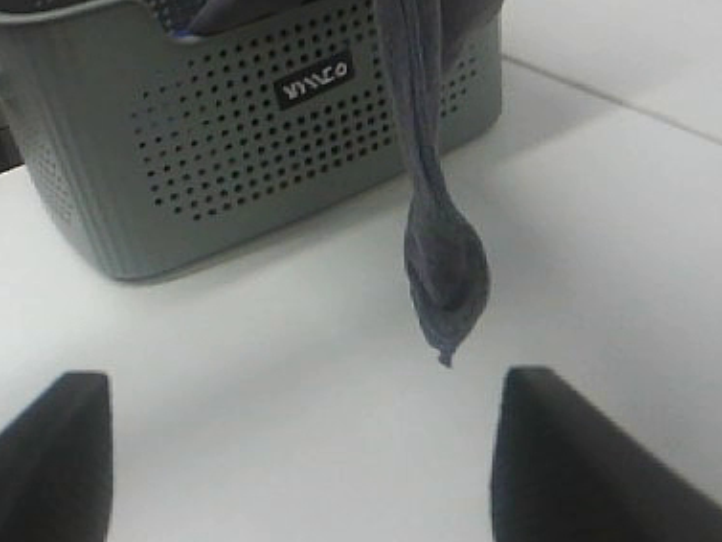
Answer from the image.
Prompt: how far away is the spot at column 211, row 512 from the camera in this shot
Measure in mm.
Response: 458 mm

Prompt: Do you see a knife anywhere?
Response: nope

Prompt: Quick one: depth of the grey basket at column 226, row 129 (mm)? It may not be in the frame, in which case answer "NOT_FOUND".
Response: 579 mm

